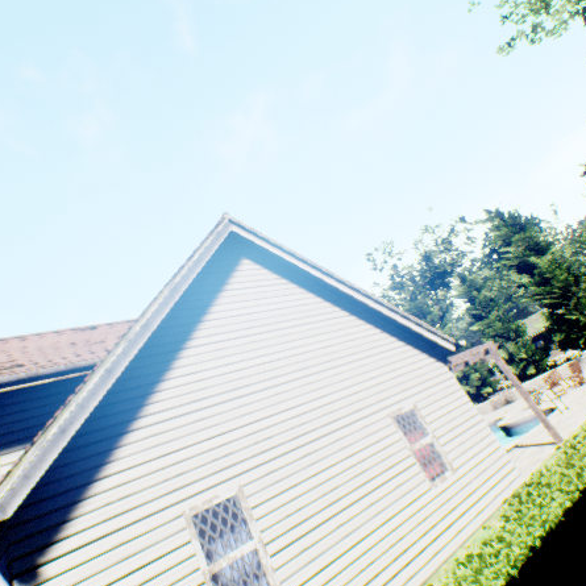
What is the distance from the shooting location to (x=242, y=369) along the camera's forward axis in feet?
26.2

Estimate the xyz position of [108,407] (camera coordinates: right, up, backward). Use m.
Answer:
(-2.80, -1.71, -6.16)

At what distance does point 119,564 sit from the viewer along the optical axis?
522cm

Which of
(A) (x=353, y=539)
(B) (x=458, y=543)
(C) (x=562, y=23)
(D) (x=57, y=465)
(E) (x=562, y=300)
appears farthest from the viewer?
(E) (x=562, y=300)

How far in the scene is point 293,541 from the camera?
670 centimetres

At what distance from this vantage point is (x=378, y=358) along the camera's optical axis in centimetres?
1042

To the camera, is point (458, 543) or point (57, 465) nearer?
point (57, 465)

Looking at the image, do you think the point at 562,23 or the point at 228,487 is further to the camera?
the point at 562,23

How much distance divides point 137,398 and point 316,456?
11.1 feet

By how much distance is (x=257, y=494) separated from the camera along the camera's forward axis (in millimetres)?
6784

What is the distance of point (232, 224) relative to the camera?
9.63 meters

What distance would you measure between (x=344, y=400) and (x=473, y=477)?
11.2ft

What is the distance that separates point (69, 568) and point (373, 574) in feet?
15.3

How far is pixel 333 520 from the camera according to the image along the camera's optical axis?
731cm

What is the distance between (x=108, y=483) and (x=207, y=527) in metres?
1.68

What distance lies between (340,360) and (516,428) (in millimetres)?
17645

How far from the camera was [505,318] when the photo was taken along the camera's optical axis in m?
38.7

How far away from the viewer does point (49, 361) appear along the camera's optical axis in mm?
7094

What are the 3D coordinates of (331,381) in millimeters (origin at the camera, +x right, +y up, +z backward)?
(730, -1819, -9108)

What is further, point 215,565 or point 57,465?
point 215,565

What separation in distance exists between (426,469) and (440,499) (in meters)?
0.81

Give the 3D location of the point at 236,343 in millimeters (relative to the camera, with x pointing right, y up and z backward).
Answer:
(-1158, -960, -8240)

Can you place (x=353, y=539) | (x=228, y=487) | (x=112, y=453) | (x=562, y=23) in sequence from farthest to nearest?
(x=562, y=23)
(x=353, y=539)
(x=228, y=487)
(x=112, y=453)
